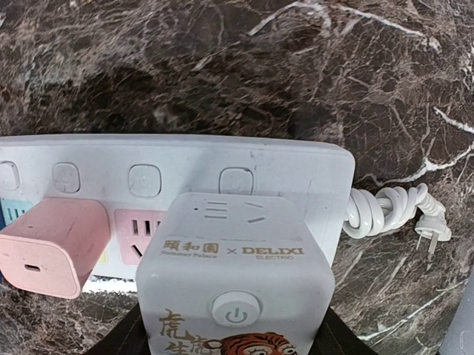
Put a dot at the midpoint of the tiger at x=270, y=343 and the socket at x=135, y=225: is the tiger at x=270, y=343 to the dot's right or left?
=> right
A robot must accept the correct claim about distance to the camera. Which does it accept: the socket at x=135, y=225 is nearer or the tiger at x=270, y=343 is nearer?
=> the tiger is nearer
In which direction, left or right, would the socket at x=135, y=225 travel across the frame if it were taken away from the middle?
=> left
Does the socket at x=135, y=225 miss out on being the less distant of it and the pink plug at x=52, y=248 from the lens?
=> yes
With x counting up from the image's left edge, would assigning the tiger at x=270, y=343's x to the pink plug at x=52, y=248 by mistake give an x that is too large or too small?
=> too large
